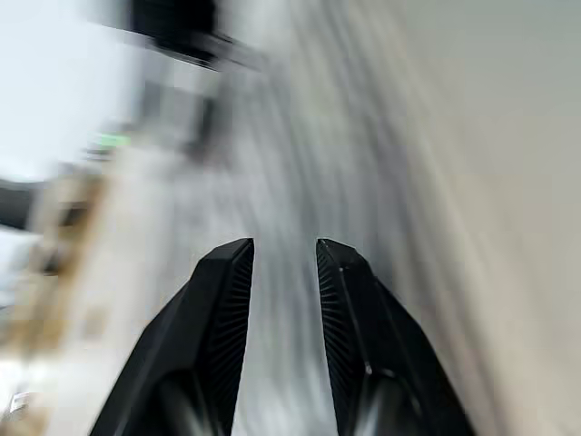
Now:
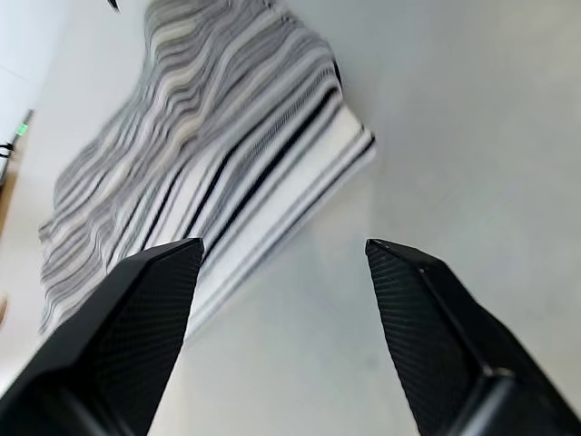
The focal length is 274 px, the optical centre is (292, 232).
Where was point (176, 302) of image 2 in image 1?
on the gripper
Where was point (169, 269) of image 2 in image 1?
on the gripper
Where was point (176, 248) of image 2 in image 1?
on the gripper
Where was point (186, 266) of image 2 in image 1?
on the gripper
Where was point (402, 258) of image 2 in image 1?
on the gripper
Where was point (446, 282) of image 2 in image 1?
on the gripper
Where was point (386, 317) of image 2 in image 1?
on the gripper
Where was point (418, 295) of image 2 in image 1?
on the gripper
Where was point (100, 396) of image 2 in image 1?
on the gripper
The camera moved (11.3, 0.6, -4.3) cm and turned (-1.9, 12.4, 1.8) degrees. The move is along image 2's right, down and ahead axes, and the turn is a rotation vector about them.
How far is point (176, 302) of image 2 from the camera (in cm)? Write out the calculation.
Match in image 1: it moves with the camera, so can't triangulate
Depth by eye ≈ 8.1 cm
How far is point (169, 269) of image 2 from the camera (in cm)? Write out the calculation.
Match in image 1: it moves with the camera, so can't triangulate
Depth by eye ≈ 7.6 cm
